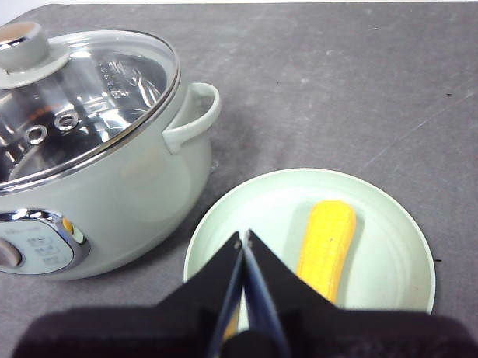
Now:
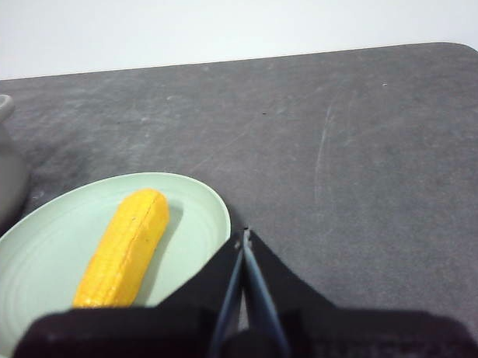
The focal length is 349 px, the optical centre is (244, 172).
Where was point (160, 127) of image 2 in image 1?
[323, 96]
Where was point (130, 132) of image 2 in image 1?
[292, 98]
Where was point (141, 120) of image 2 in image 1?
[301, 83]
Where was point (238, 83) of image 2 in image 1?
[411, 40]
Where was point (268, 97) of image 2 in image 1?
[453, 69]
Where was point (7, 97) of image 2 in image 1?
[215, 91]
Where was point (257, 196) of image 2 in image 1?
[448, 218]
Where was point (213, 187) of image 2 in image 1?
[394, 194]
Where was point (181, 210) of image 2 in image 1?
[363, 219]
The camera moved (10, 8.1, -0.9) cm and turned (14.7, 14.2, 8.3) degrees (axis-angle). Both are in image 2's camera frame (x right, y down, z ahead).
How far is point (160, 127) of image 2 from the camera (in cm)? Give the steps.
Same point in image 1: (323, 96)
Lens distortion: small
Corrected for the turn = (323, 96) rotated by (-14.7, -14.2, -8.3) degrees = (229, 184)
Shift in x = 229 − 160 = 69 px
Pixels from centre = 229 − 244 = -15 px
Depth = (focal length × move right − pixels from centre × move ahead) ÷ shift = (349 × 10 − (-15) × (-0.9)) ÷ 69 = (3490 − 13.5) ÷ 69 = 3476.5 ÷ 69 = 50.4 cm
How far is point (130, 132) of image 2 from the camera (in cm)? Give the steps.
Same point in image 1: (292, 98)
Lens distortion: small
Corrected for the turn = (292, 98) rotated by (-14.7, -14.2, -8.3) degrees = (200, 189)
Shift in x = 200 − 130 = 70 px
Pixels from centre = 200 − 244 = -44 px
Depth = (focal length × move right − pixels from centre × move ahead) ÷ shift = (349 × 10 − (-44) × (-0.9)) ÷ 70 = (3490 − 39.6) ÷ 70 = 3450.4 ÷ 70 = 49.3 cm
